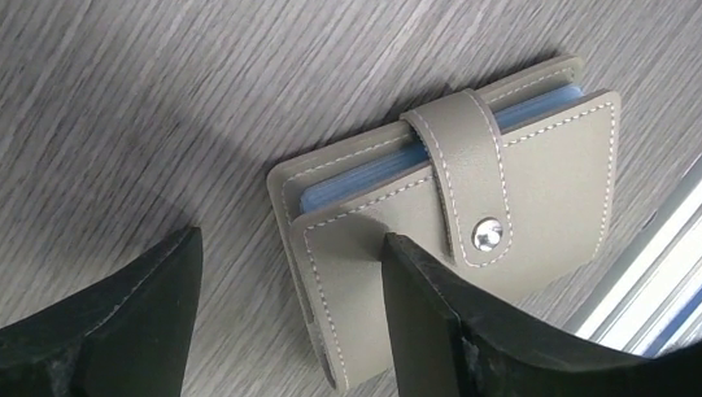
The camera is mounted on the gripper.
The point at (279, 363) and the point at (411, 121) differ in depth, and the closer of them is the point at (411, 121).
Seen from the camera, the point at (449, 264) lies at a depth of 6.7 inches.
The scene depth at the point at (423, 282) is 4.2 inches.
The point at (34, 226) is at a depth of 5.1 inches.
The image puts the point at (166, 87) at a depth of 5.2 inches.
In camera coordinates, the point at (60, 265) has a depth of 5.4 inches.
